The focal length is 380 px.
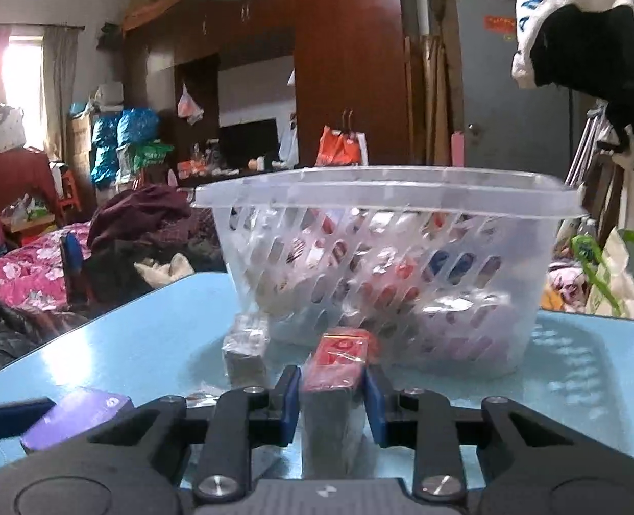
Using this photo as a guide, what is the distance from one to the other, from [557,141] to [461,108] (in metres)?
0.698

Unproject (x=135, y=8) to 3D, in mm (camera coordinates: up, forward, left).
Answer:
(2461, 2825, 1790)

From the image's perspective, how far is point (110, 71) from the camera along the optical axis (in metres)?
3.217

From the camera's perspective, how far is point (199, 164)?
305.6 cm

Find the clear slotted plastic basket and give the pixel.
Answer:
(388,271)

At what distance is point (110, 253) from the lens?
93.7 cm

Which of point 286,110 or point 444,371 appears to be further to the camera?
point 286,110

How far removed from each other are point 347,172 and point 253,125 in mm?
2774

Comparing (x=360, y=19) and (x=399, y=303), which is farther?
(x=360, y=19)

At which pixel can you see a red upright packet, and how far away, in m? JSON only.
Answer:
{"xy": [337, 393], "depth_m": 0.114}

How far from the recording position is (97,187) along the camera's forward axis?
2.969 metres

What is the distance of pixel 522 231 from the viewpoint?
188mm

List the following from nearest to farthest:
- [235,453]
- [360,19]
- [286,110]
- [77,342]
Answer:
[235,453]
[77,342]
[360,19]
[286,110]

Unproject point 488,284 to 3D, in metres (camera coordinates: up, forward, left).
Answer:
(-0.014, 0.207, -0.100)

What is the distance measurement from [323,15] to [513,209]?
2.579 m

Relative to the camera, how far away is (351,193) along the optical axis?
0.216 meters

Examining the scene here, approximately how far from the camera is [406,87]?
212.9cm

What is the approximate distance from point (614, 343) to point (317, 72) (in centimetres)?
247.5

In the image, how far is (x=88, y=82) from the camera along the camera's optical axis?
121.02 inches
